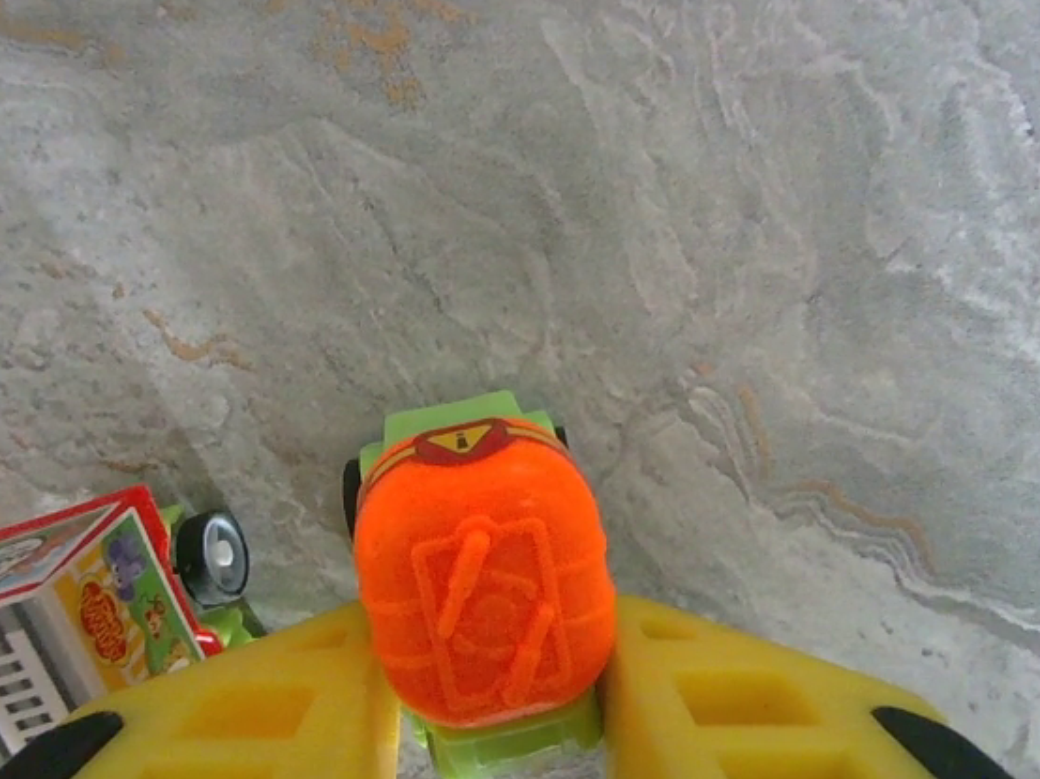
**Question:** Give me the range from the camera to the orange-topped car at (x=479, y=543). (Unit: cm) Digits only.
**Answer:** 7.0

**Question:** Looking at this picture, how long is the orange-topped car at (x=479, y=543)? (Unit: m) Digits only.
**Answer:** 0.043

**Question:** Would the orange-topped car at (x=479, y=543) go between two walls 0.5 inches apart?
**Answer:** nope

